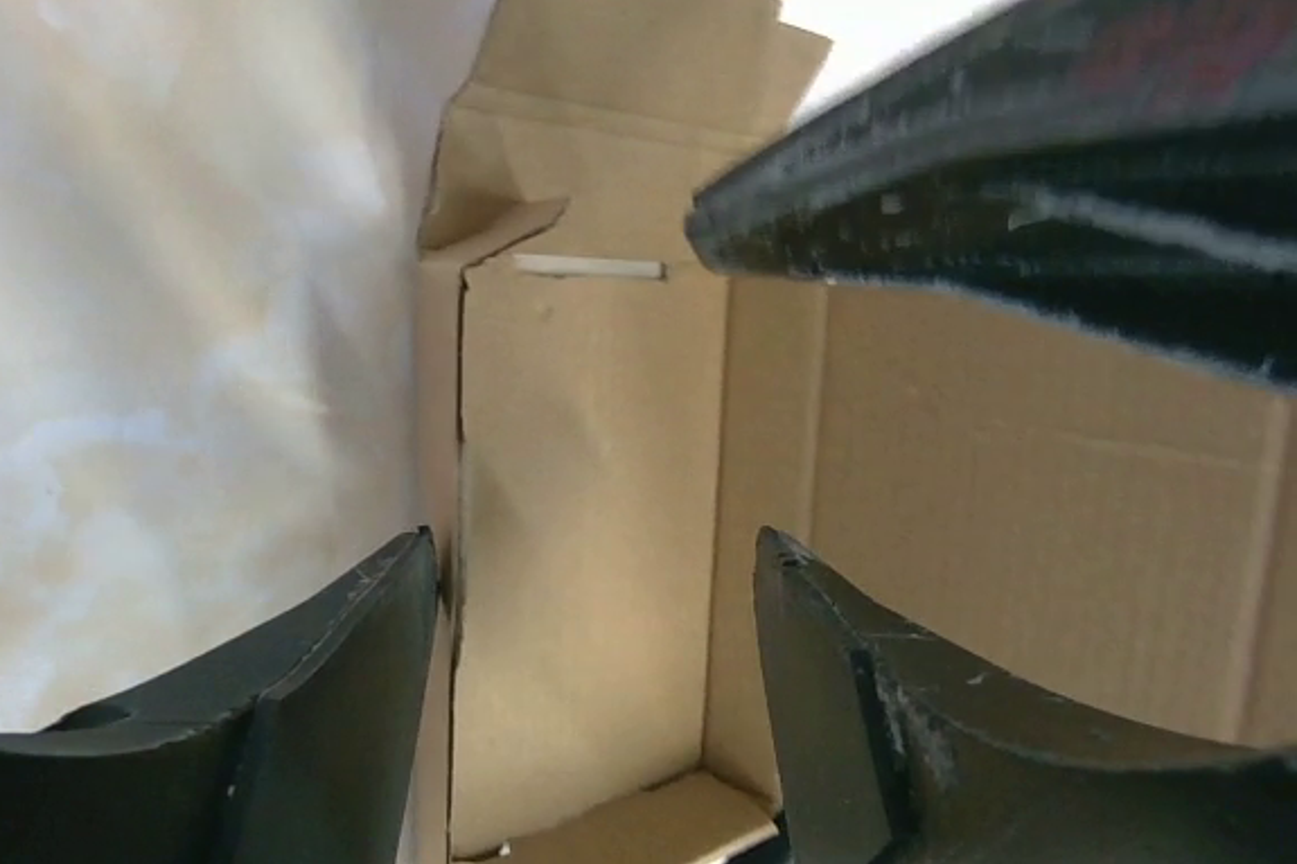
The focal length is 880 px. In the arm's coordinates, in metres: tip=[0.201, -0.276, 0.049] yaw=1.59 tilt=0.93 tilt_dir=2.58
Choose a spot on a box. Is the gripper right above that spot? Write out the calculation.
Box: pixel (598, 761)
Where the gripper would land: (503, 522)
Gap right in the image ≈ 0.024 m
Gap up in the image ≈ -0.057 m
Image right, in the arm's axes = (cos(yaw), sin(yaw)) = (cos(1.59), sin(1.59)) = (-0.019, 1.000)
Image up, in the arm's axes = (-sin(yaw), cos(yaw)) = (-1.000, -0.019)
Move = gap right × image right + gap up × image up = 0.024 × (-0.019, 1.000) + (-0.057) × (-1.000, -0.019) = (0.057, 0.025) m
Goal = tip + move = (0.201, -0.276) + (0.057, 0.025) = (0.258, -0.251) m
Length of the move = √(0.057² + 0.025²) = 0.062 m
Lined up (within 0.02 m)? 0.062 ≥ 0.02, so no
